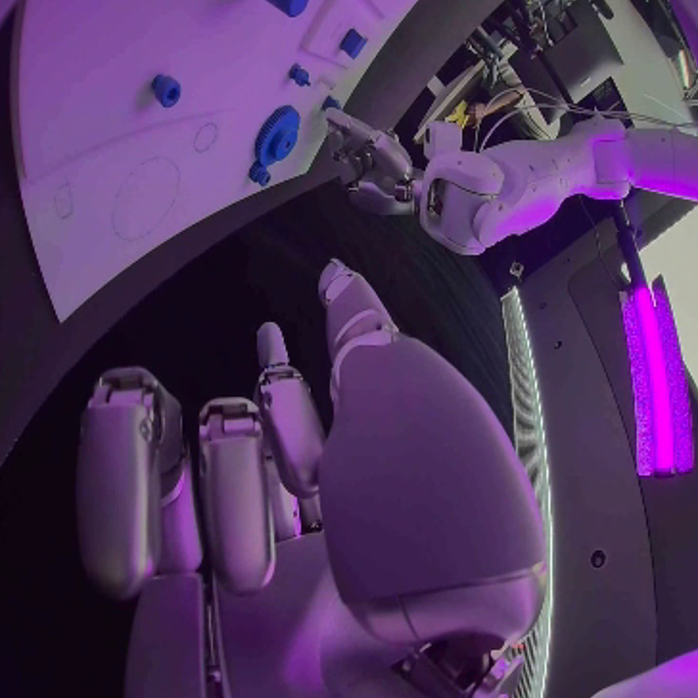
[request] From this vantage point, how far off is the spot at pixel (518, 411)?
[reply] Around 1.59 m.
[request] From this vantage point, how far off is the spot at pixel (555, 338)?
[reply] Around 1.67 m.
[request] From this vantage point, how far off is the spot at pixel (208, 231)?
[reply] Around 0.30 m.
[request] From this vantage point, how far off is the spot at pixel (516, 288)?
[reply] Around 2.36 m.
